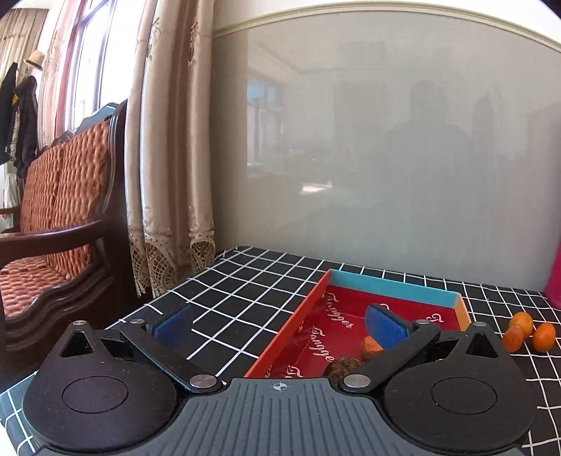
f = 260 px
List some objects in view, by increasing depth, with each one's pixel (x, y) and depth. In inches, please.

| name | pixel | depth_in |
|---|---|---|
| dark brown round object | [338, 369] | 7.7 |
| orange fruit | [370, 348] | 8.6 |
| red box | [329, 325] | 11.5 |
| beige curtain | [167, 176] | 20.2 |

